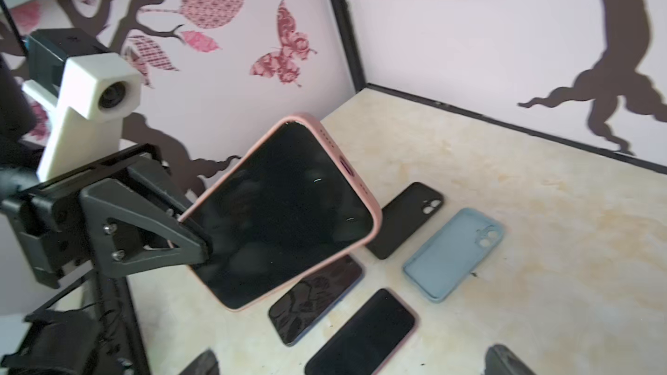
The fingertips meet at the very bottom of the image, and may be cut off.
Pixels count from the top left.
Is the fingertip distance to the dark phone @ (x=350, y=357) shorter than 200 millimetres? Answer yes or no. no
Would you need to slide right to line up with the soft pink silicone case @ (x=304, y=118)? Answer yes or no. no
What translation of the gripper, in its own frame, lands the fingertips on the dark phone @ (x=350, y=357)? 2 millimetres right, 268 millimetres down, 197 millimetres forward
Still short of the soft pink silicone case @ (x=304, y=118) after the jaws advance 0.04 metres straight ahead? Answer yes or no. yes
